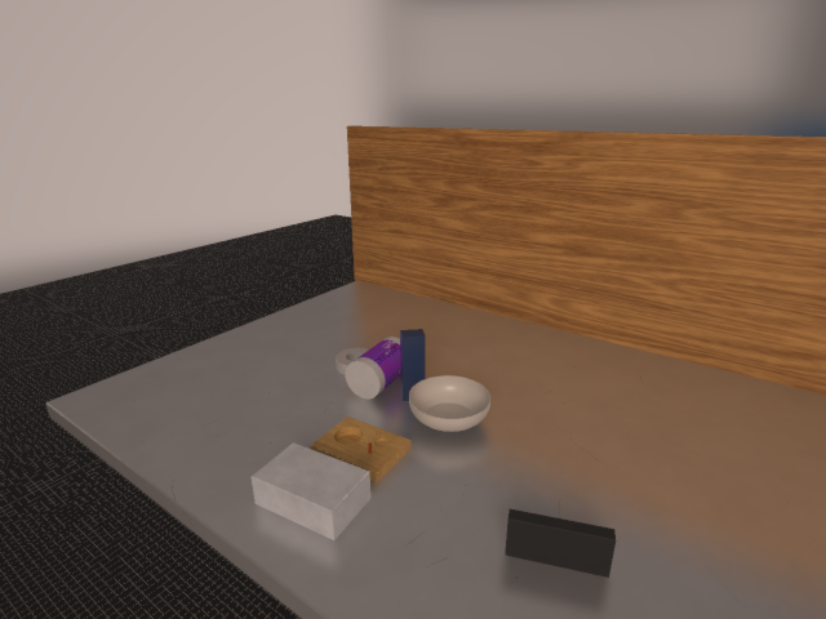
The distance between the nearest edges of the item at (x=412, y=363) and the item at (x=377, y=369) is 0.012 m.
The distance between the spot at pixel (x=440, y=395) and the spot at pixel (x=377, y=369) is 0.104 m.
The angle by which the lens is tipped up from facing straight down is 68°.
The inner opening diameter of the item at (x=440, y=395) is 0.114 m.
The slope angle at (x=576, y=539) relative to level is 89°.
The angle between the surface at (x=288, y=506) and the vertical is 0°.
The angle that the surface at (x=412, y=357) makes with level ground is 90°.
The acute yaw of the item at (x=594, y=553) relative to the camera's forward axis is 74°.
